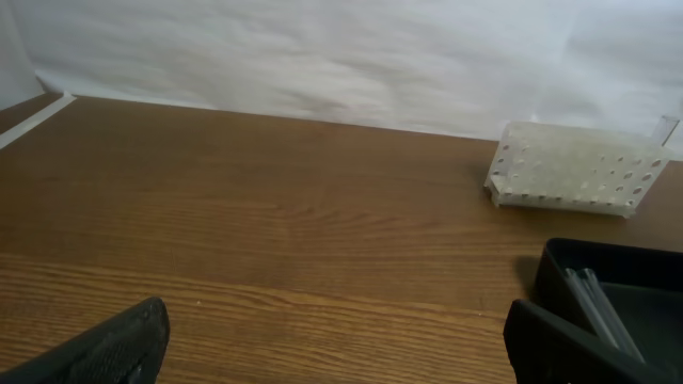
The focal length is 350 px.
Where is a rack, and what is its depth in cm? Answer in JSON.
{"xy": [577, 170], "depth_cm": 42.7}
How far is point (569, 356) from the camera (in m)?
0.070
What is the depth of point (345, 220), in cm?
39.0
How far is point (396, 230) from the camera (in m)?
0.381
